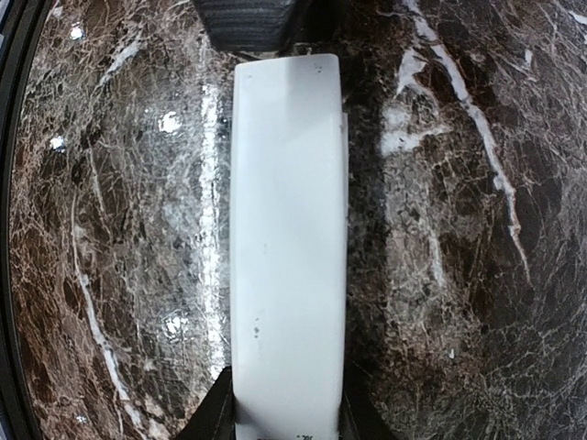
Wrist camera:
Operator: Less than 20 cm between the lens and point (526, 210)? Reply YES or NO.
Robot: YES.
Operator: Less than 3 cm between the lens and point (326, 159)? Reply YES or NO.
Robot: NO.
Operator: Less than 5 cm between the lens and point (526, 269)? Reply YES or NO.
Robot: NO.
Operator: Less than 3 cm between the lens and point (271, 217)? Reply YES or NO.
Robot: NO.
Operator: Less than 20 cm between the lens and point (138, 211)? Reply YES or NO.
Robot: YES.
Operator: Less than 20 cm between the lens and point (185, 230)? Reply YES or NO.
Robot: YES.
